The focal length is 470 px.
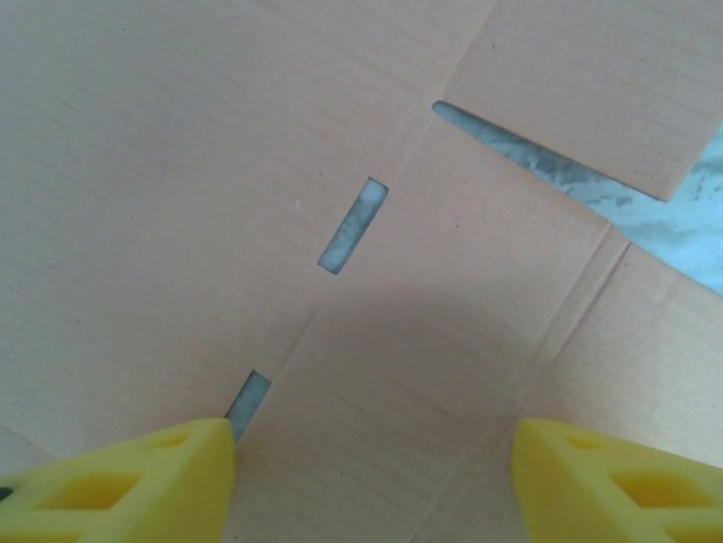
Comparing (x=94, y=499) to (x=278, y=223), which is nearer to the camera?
(x=94, y=499)

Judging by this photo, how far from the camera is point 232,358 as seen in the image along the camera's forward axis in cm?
9.7

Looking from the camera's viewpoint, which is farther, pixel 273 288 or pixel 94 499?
pixel 273 288

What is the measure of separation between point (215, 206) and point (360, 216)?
0.03 m

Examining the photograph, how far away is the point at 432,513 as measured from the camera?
95mm

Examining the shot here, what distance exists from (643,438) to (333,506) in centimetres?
6.3

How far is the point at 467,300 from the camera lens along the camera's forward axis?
9.3cm

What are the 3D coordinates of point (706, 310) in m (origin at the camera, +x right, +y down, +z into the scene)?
(0.068, 0.008, 0.090)

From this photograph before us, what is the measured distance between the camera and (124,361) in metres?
0.10

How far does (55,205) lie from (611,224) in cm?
11.3

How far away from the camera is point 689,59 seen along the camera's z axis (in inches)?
3.52

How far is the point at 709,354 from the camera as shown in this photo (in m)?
0.09

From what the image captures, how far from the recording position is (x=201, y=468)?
0.08m

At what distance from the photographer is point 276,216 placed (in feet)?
0.31

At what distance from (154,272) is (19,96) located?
47mm

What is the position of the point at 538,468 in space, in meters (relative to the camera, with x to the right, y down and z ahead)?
(0.031, 0.035, 0.082)
